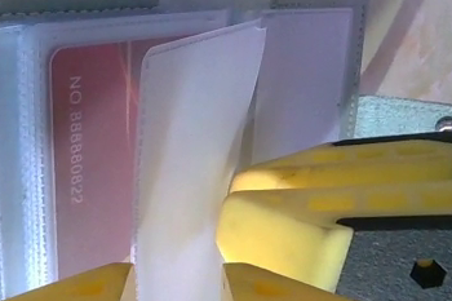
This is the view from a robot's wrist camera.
With x increasing to the right across the image, is the x-coordinate of the red-orange card at (88, 163) greater than that of the raised white sleeve page at (191, 124)? Answer: no
After rotating the image 180 degrees, is the red-orange card at (88, 163) on the left or right of the raised white sleeve page at (191, 124)? Answer: right
